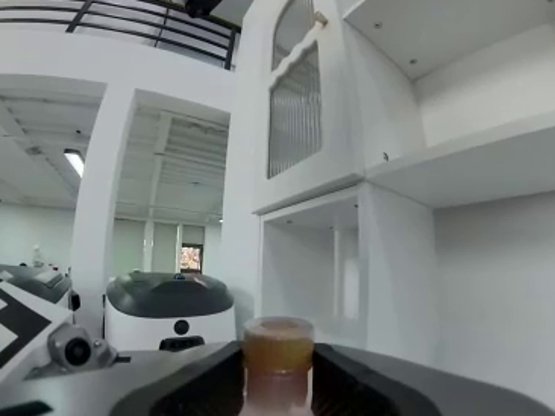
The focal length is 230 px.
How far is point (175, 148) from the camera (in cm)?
256.7
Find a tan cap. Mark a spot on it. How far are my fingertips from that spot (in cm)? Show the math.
Where the fingertips would meet: pixel (268, 346), depth ≈ 10.7 cm
Tan cap: pixel (278, 349), depth ≈ 9.0 cm
Forward = object depth - fingertip depth = 9.0 - 10.7 = -1.7 cm
Right of the fingertips ≈ 0.5 cm
Down from the fingertips ≈ -0.6 cm
Straight-line distance = sqrt(forward^2 + right^2 + down^2) = sqrt((-1.7)^2 + 0.5^2 + (-0.6)^2) = 1.9 cm
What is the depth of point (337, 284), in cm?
60.7
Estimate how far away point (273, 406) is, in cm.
9.1
